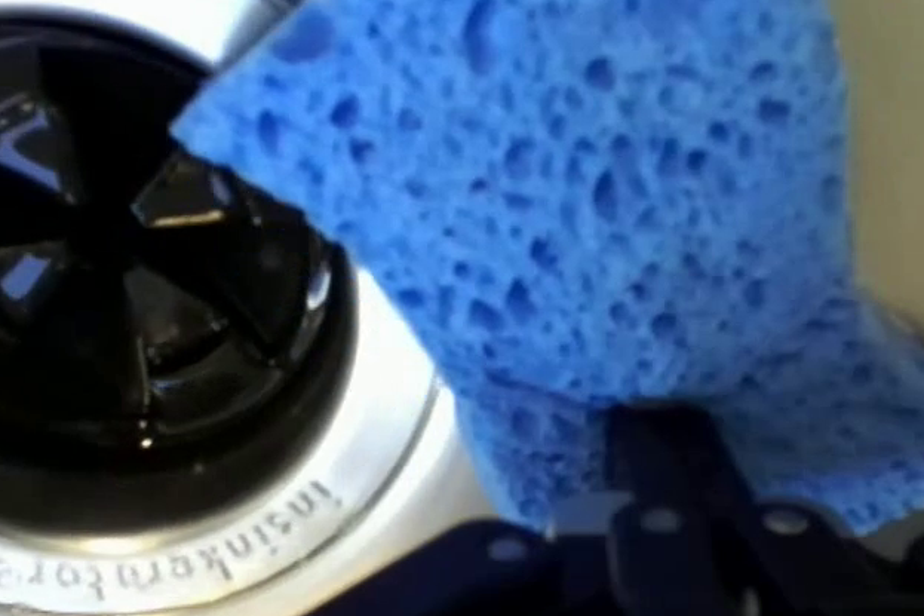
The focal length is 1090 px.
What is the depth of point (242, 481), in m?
0.191
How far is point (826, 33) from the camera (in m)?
0.135
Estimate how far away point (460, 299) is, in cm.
15.1
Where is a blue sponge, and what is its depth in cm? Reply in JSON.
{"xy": [540, 109], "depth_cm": 13.8}
